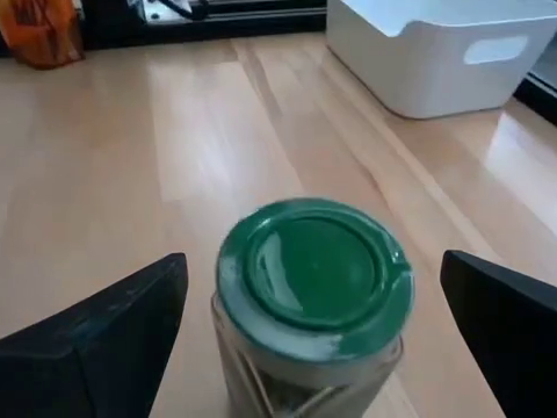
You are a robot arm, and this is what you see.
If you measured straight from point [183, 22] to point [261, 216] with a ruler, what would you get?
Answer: Approx. 384 mm.
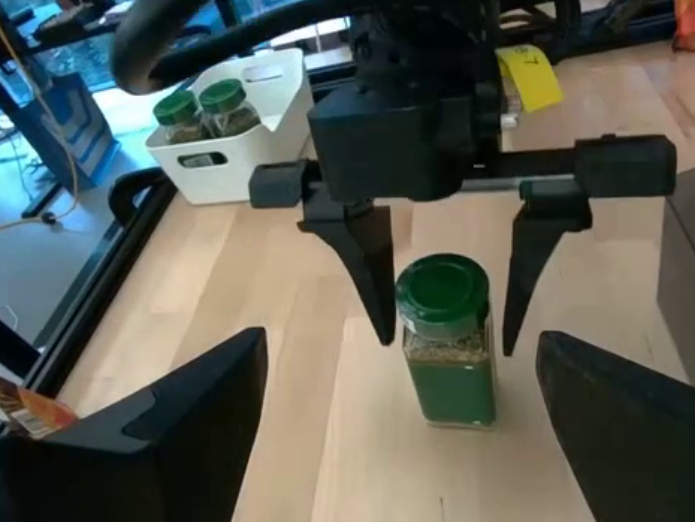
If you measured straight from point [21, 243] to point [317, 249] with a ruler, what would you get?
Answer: Approx. 2596 mm.
